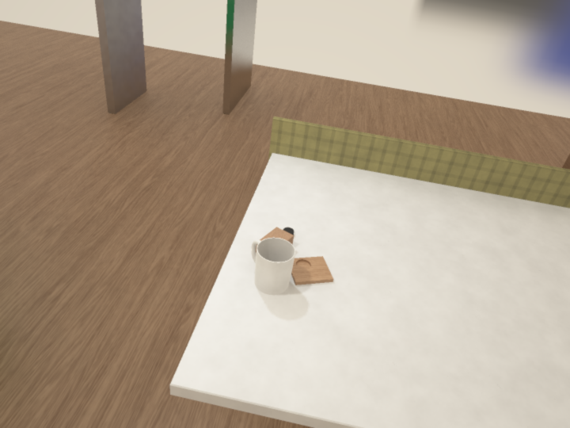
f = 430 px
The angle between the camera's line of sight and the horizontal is 34°.
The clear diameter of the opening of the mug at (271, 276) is 7.6 cm.
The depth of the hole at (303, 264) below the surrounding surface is 0.6 cm.
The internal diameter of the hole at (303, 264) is 3.4 cm.
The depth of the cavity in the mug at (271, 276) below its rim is 8.9 cm.
